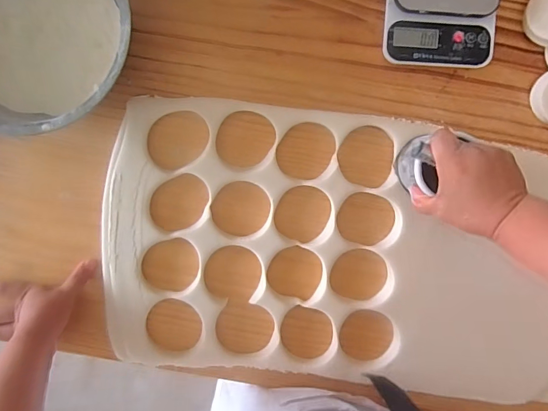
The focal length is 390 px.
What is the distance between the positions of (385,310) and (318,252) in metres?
0.118

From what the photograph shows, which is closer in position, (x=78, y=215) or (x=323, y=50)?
(x=323, y=50)

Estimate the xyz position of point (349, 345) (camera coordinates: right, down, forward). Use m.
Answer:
(0.098, 0.181, 0.537)

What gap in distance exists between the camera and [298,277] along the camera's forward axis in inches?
20.73

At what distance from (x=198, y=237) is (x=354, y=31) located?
322mm

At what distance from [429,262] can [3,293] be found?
569mm

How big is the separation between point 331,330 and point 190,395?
4.438 feet

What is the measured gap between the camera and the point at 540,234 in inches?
13.86

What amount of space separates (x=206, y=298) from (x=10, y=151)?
1.025ft

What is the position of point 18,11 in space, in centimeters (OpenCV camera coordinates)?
(-30.7, -23.4, 44.2)

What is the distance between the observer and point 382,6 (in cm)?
46.7

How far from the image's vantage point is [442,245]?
50.1 centimetres

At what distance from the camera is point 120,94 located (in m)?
0.461

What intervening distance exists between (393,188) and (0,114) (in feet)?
1.554

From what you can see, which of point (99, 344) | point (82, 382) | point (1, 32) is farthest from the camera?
point (82, 382)

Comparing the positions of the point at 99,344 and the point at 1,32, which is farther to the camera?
the point at 99,344

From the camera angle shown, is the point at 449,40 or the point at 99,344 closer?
the point at 449,40

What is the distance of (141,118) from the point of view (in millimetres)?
472

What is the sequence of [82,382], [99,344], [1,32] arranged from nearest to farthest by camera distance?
[1,32], [99,344], [82,382]

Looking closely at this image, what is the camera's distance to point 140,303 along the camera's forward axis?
518 mm

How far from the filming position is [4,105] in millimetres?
452

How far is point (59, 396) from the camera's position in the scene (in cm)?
139.0

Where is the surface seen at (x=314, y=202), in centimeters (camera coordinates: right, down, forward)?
(5.2, -0.5, 50.7)
